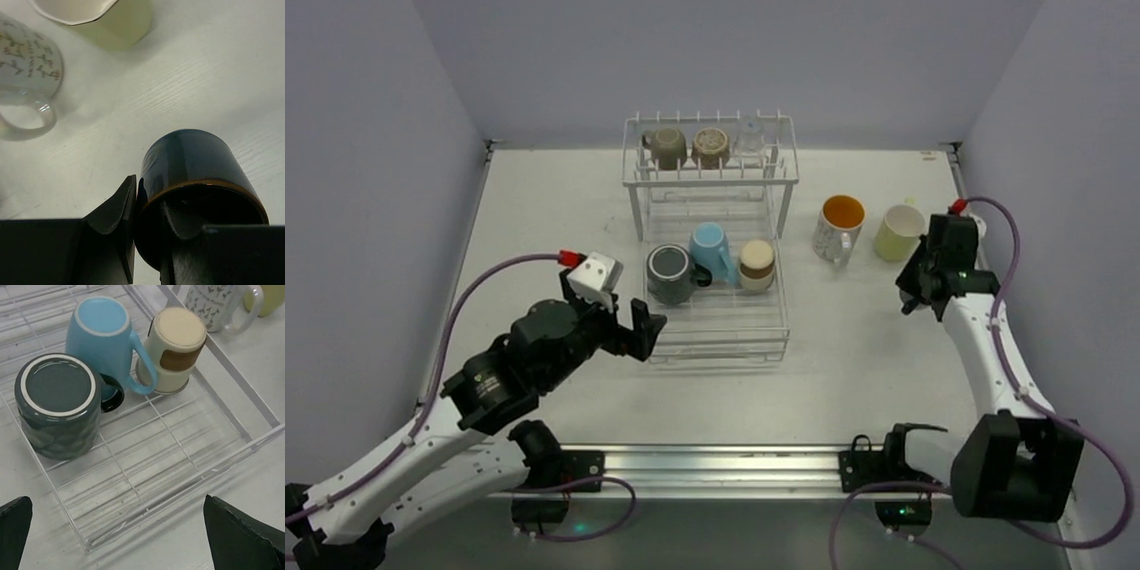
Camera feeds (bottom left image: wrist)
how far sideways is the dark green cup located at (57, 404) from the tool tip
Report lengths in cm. Left: 5.9 cm
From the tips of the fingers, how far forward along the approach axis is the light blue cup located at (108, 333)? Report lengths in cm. 21.4 cm
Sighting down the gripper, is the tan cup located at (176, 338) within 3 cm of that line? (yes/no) No
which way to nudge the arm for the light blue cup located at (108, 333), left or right Left
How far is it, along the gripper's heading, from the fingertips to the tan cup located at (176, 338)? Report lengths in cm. 24.7 cm
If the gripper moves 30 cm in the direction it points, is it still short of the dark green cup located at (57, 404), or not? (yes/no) No
